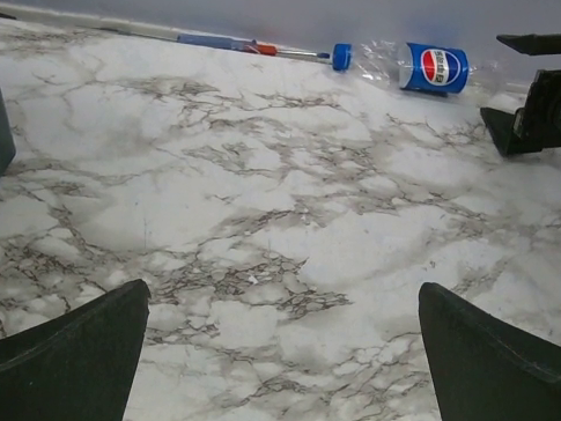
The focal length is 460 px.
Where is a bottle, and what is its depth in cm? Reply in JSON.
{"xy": [429, 68], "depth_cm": 56.1}
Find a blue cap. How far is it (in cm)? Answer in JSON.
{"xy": [341, 51], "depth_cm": 56.0}
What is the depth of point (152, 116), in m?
0.462
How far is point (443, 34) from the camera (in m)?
0.596
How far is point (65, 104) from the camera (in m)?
0.441
